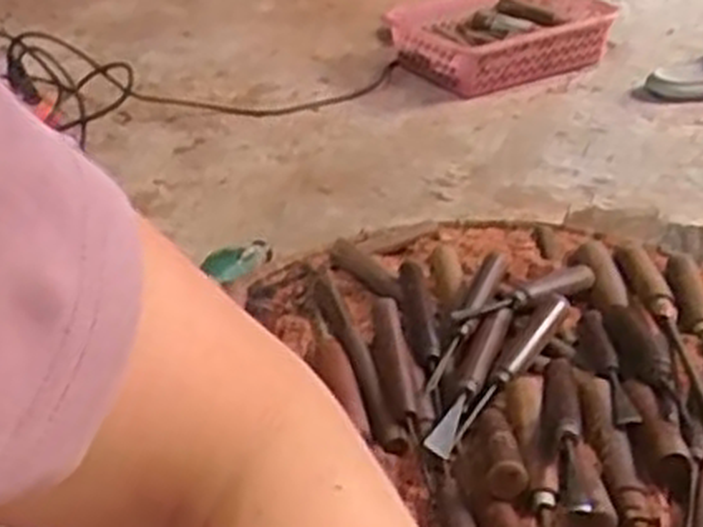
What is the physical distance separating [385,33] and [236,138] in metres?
0.441

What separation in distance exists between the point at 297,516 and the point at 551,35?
1542 mm

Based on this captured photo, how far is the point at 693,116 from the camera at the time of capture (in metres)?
1.481

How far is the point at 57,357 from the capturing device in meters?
0.196

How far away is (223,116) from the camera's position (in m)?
1.370

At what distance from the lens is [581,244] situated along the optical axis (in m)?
0.975

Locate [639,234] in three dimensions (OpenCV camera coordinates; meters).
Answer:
(0.296, -0.030, 1.009)

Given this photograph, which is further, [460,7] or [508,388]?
[460,7]

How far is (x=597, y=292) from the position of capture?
2.865ft

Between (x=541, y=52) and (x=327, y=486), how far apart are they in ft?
4.981

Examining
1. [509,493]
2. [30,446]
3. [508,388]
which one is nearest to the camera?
[30,446]

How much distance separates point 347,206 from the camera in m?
1.185

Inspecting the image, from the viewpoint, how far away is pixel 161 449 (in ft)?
0.752

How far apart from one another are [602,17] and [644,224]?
2.786 feet

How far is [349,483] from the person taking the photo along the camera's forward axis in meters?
0.241

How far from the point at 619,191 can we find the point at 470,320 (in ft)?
1.678

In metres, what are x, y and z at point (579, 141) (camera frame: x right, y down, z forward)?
(0.329, -0.176, 1.417)

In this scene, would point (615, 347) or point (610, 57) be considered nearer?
point (615, 347)

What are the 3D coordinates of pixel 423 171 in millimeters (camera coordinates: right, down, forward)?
(92, -118, 1262)

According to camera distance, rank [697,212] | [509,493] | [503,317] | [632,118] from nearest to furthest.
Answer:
[509,493] → [503,317] → [697,212] → [632,118]

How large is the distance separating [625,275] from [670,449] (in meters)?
0.295

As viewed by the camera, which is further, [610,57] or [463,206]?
[610,57]

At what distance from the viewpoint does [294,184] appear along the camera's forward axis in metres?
1.250
